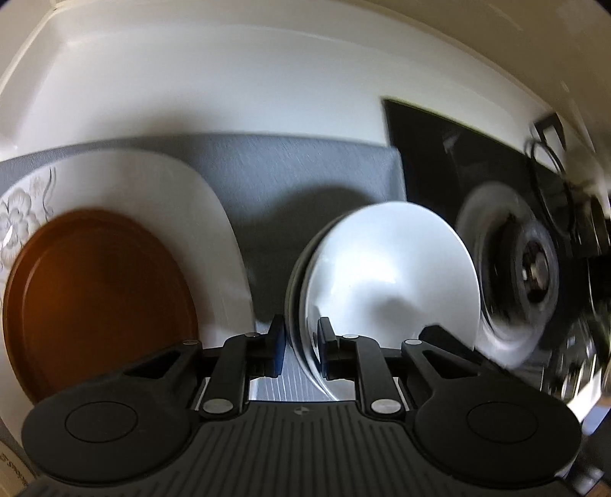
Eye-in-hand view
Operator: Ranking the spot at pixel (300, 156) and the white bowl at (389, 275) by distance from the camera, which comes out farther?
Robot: The spot at pixel (300, 156).
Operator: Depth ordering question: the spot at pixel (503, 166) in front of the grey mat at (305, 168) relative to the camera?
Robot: No.
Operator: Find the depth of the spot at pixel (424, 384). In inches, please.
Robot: About 2.7 in.
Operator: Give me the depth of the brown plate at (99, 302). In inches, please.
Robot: About 5.8 in.
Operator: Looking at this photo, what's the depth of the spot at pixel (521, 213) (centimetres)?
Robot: About 27.0 cm.
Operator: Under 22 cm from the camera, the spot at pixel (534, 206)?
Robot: No.
